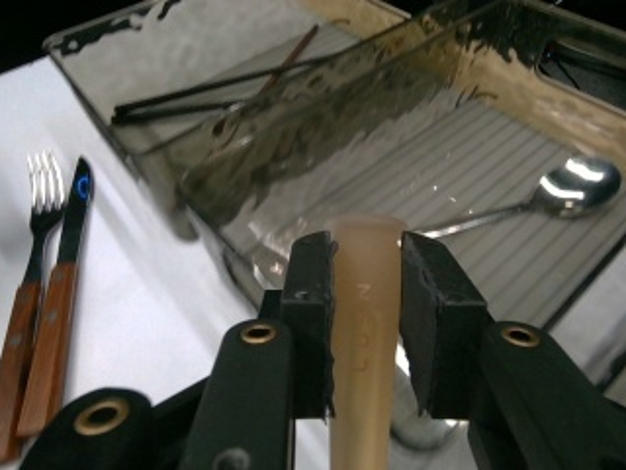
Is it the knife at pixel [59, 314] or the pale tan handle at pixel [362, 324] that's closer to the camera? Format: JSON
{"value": "pale tan handle"}

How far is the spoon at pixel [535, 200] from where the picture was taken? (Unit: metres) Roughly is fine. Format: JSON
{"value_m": 0.26}

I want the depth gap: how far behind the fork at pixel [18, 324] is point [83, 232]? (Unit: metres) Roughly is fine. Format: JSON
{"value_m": 0.04}

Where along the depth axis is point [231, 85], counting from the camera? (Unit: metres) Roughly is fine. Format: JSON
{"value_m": 0.36}

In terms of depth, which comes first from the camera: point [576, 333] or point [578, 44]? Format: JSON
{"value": "point [576, 333]"}

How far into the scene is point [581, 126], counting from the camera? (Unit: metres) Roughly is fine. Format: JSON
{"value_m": 0.29}

